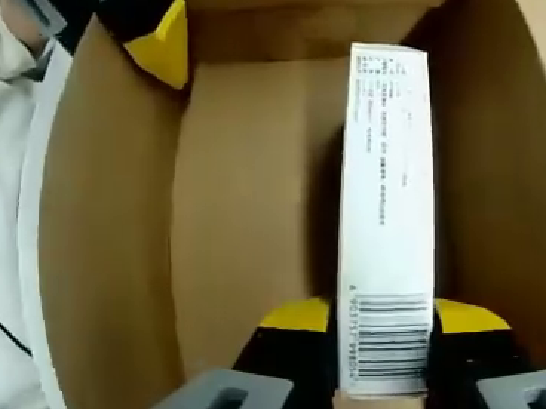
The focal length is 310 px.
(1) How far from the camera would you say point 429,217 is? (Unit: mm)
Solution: 84 millimetres
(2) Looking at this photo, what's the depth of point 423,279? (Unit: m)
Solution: 0.082 metres
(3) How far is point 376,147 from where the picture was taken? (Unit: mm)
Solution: 91 millimetres
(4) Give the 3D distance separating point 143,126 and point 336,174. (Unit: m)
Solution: 0.099 metres
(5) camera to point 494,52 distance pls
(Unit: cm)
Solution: 8.0 centimetres
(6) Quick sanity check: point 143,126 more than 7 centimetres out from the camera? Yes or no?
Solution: yes
